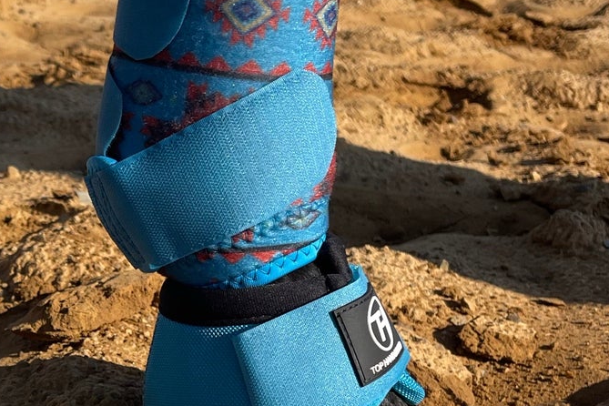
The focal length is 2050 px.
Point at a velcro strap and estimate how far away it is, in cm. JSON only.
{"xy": [218, 173], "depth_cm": 83.4}
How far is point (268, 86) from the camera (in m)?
0.84
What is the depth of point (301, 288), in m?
0.86
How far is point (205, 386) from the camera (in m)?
0.86
